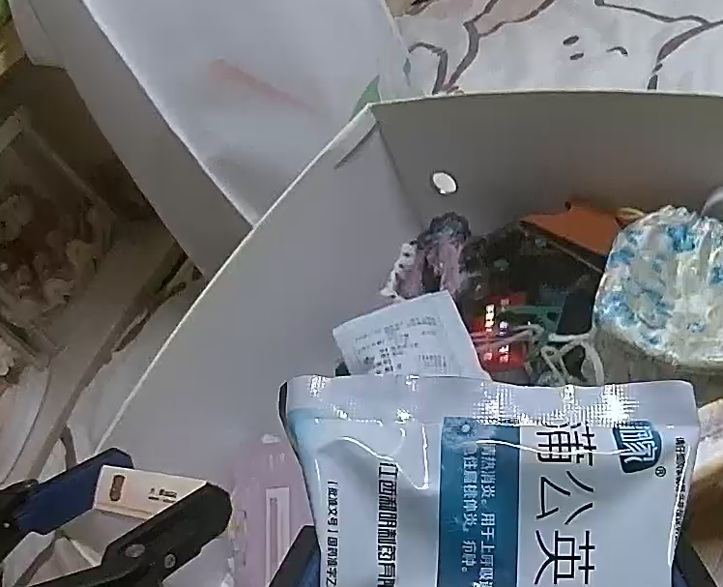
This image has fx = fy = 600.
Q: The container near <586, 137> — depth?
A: 12.3 inches
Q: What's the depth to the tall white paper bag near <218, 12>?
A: 14.4 inches
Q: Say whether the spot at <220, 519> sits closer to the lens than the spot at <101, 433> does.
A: yep
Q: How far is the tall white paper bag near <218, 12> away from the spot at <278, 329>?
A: 8.6 inches
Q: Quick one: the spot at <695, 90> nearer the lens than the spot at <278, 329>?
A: nope
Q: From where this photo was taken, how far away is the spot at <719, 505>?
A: 8.0 inches
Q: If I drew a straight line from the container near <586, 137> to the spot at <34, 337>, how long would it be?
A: 21.5 inches
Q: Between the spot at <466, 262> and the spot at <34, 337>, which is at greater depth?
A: the spot at <34, 337>
